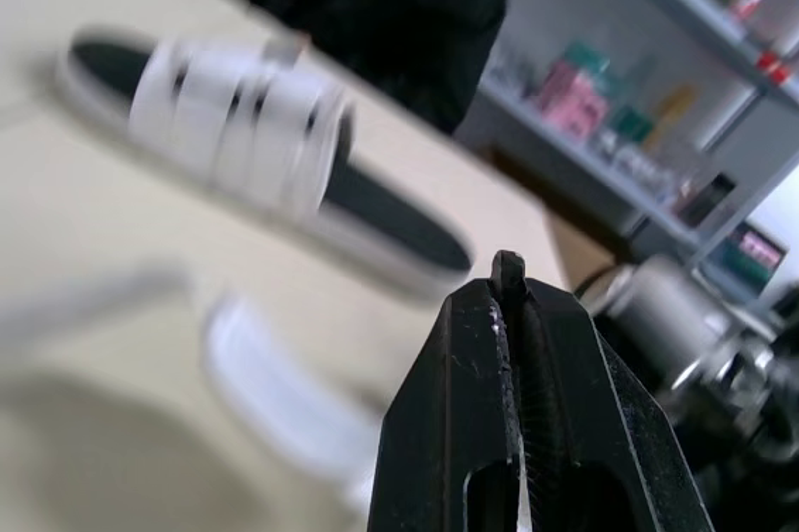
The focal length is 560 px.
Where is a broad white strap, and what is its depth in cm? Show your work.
Pixel: (243, 120)
Edge pixels: (137, 92), (335, 152)
Size in pixels = √((335 − 137)² + (152 − 92)²) = 207 px
Real size ≈ 10.3 cm
Depth = focal length × real size / size in pixels = 560 × 10.3 / 207 = 27.9 cm
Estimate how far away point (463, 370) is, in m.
0.068
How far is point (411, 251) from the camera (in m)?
0.357
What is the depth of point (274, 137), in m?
0.299
